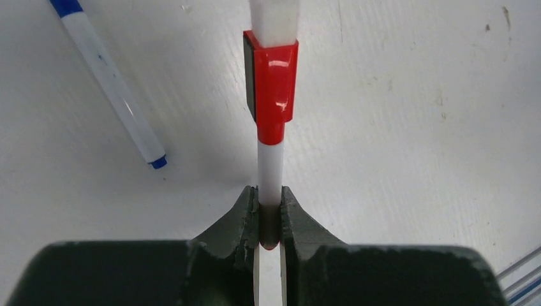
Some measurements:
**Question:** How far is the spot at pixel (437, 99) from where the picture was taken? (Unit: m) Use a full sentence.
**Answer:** The z-distance from the camera to the spot at pixel (437, 99) is 0.18 meters.

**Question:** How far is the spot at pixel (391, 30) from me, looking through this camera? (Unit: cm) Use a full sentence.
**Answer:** The camera is separated from the spot at pixel (391, 30) by 15 centimeters.

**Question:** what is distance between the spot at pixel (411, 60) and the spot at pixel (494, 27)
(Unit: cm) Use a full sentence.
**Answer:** The direct distance between the spot at pixel (411, 60) and the spot at pixel (494, 27) works out to 7 centimeters.

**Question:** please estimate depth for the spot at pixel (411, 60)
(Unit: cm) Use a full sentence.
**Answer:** The z-distance from the camera to the spot at pixel (411, 60) is 16 centimeters.

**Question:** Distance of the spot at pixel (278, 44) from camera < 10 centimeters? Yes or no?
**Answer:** Yes

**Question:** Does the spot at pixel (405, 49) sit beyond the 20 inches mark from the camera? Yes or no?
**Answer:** No

